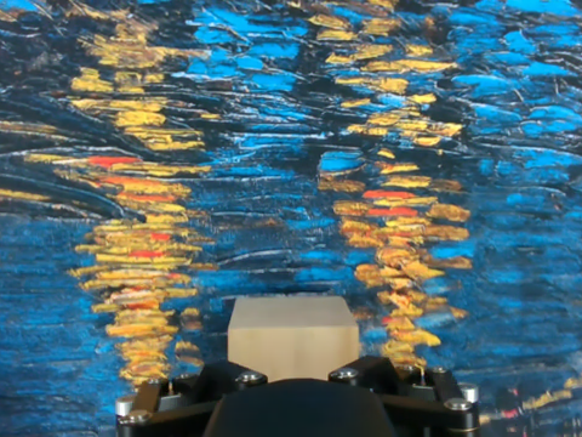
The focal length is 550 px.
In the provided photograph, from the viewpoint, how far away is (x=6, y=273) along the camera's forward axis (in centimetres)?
29.2

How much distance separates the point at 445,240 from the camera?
0.987ft

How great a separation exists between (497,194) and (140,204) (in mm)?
194

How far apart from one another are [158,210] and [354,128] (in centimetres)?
11.4

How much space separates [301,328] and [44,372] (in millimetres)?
152

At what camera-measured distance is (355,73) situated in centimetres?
29.0

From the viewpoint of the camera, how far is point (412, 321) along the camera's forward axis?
30.4cm

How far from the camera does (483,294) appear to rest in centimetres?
30.4

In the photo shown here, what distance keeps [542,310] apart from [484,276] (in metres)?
0.040

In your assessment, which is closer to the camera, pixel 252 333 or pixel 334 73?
pixel 252 333

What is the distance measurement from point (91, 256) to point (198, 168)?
2.90 inches

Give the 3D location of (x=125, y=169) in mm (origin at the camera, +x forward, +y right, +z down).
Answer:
(290, -87, -26)

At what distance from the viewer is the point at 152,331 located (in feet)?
0.980

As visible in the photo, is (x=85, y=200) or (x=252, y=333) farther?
(x=85, y=200)

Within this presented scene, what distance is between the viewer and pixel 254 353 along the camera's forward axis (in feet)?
0.795

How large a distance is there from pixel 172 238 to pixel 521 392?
215mm

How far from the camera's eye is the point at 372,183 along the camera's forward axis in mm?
296

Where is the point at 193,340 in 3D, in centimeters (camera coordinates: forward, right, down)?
(30.0, -5.3, 6.7)

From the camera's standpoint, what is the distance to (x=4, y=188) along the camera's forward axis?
0.288m

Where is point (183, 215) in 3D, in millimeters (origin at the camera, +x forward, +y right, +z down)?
(294, -57, -2)
